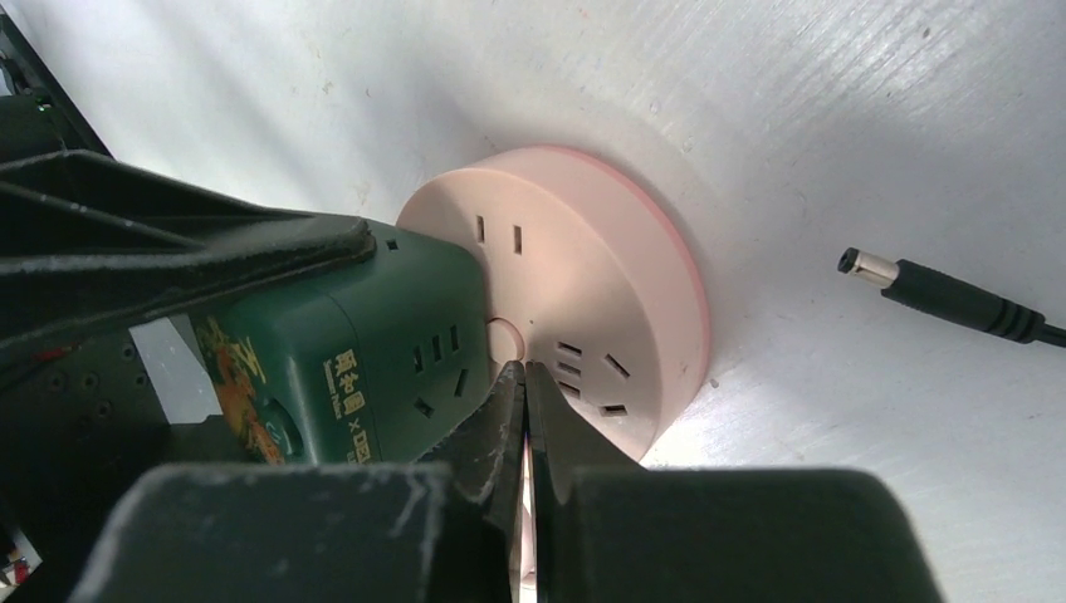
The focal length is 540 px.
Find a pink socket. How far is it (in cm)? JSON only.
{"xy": [591, 269], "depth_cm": 12.3}
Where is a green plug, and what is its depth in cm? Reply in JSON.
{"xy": [357, 358], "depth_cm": 12.2}
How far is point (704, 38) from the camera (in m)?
0.116
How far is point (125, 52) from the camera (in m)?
0.308
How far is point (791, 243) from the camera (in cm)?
12.2
